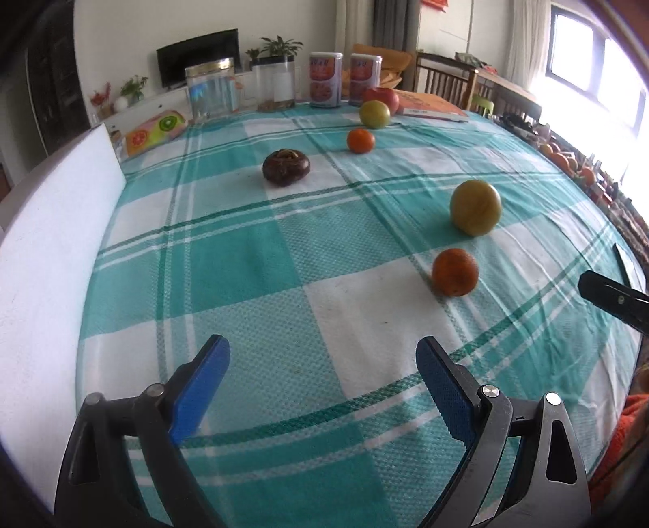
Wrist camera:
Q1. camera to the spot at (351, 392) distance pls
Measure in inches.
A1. Approximately 4.6 inches.

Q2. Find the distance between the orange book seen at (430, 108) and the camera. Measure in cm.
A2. Approximately 41.8 centimeters.

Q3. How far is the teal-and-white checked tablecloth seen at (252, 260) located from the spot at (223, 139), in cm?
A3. Approximately 25.8 centimeters.

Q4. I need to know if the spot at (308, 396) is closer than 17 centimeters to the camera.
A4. Yes.

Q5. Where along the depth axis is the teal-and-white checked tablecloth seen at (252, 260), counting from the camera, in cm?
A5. Approximately 17.0 centimeters.

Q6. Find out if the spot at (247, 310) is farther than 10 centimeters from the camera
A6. Yes.

